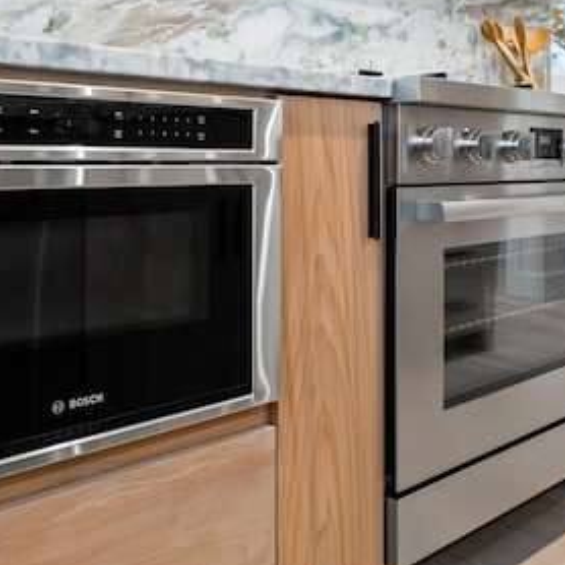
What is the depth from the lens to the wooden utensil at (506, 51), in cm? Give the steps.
Edge pixels: (517, 19), (530, 86)
Real span across the view ~ 21.1 cm
Apparent span = sqrt((530 - 517)**2 + (86 - 19)**2) = 68 px
Focal length ~ 760 px
Depth = focal length * real span / apparent span = 760 * 21.1 / 68 = 235.8 cm
